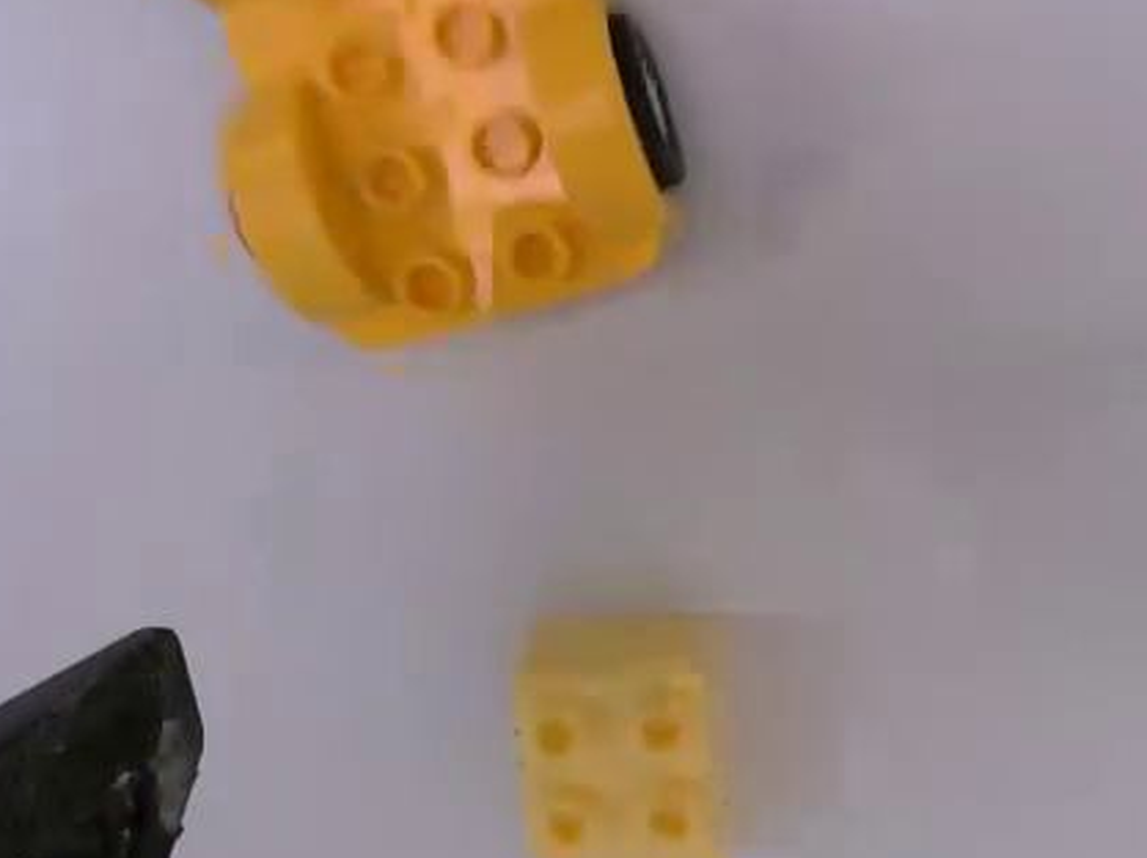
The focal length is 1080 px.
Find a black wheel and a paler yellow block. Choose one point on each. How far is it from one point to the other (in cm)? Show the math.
Black wheel: pixel (642, 83), depth ≈ 14.5 cm
Paler yellow block: pixel (617, 697), depth ≈ 16.4 cm
Offset in the image plane ≈ 9.0 cm
Depth offset = 16.4 - 14.5 = 1.9 cm
Total distance = √(offset in the image plane² + depth offset²) = √(9.0² + 1.9²) = 9.2 cm
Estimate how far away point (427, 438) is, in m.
0.178
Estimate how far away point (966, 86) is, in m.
0.162
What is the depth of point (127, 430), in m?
0.180
